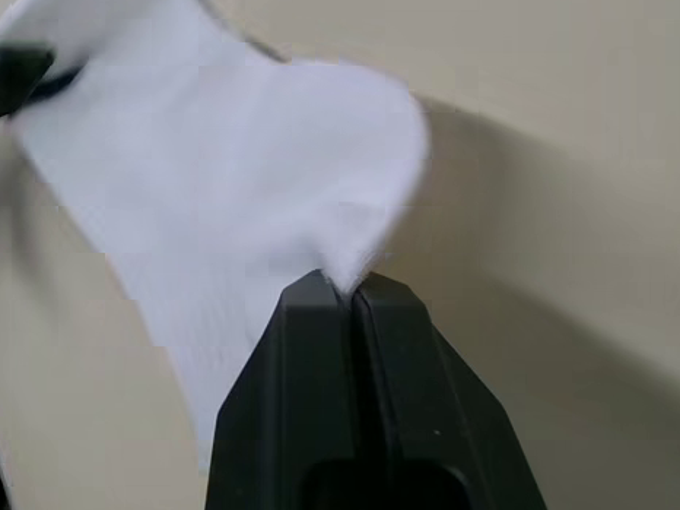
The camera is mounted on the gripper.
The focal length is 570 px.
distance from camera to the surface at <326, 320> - 2.9 in
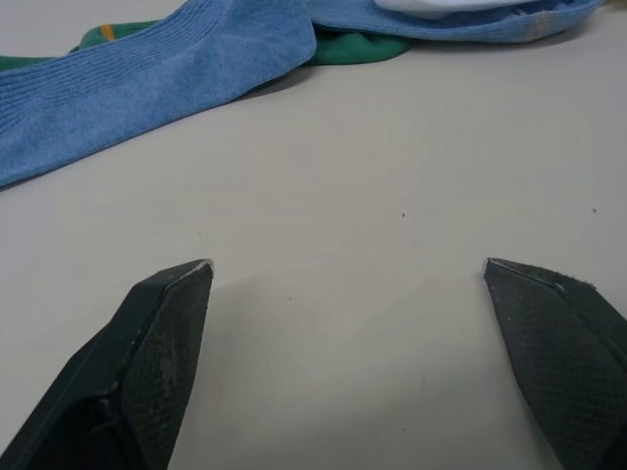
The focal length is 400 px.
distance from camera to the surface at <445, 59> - 8.0 in
